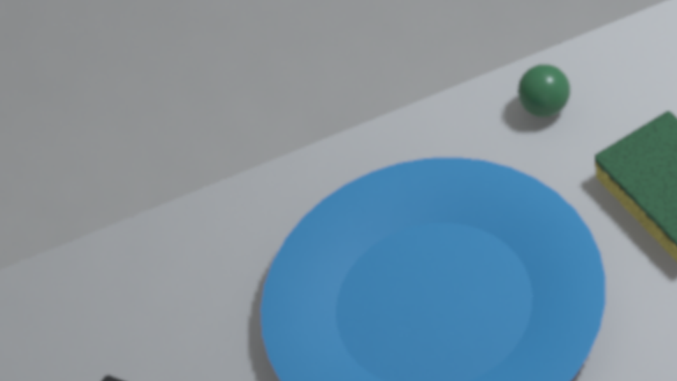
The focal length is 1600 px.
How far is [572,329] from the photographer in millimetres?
1074

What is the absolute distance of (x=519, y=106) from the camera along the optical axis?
3.994ft

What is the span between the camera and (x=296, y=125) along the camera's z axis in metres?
2.439

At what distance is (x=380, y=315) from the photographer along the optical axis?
1.119m

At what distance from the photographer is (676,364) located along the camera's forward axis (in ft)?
3.470
